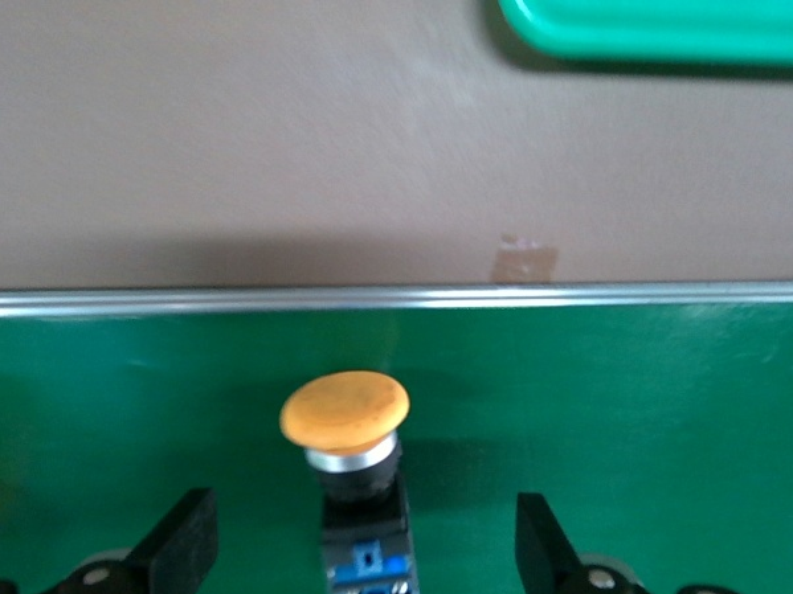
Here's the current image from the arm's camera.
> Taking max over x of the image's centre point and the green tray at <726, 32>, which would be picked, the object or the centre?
the object
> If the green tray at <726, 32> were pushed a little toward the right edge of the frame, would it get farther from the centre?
yes
